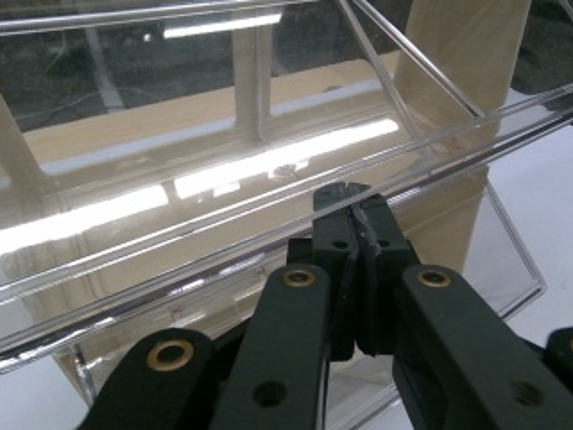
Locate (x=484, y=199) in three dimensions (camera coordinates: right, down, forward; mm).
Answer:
(140, -11, 263)

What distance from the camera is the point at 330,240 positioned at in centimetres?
8.4

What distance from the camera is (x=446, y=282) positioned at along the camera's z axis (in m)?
0.07

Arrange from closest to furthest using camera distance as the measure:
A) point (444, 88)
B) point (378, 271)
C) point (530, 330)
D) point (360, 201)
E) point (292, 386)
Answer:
1. point (292, 386)
2. point (378, 271)
3. point (360, 201)
4. point (444, 88)
5. point (530, 330)

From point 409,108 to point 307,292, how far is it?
244 mm

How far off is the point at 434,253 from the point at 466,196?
2.24 inches

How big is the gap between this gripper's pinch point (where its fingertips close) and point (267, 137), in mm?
143

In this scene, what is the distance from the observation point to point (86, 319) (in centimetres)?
7.8

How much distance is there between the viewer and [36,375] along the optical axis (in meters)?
0.28

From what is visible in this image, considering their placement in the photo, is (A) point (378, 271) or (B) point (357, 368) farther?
(B) point (357, 368)

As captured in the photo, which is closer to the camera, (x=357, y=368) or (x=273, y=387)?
(x=273, y=387)

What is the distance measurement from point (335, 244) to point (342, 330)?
0.059 feet

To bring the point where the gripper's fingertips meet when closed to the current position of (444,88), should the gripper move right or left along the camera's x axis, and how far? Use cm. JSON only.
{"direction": "right", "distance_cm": 8.8}

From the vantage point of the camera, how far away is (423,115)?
27.3 centimetres

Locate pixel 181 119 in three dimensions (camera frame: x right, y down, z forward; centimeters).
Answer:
(-6.1, -5.7, 23.4)

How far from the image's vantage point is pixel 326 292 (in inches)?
2.69

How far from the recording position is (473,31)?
22.4cm

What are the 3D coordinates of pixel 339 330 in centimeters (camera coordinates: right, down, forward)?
(1.1, 2.4, 8.0)

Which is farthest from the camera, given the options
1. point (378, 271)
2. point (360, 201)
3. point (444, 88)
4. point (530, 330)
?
point (530, 330)

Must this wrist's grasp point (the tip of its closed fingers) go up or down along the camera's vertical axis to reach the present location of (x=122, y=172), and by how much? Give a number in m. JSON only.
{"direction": "up", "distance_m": 0.028}

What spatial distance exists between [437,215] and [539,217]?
0.20 m

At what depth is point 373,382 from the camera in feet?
0.86

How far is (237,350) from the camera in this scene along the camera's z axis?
70 millimetres

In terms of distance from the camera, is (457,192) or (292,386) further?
(457,192)

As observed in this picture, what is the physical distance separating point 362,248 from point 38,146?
19.6 centimetres

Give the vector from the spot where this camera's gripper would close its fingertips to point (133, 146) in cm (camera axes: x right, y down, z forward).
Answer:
(-10.0, -4.3, 9.9)

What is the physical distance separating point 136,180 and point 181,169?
0.075 feet
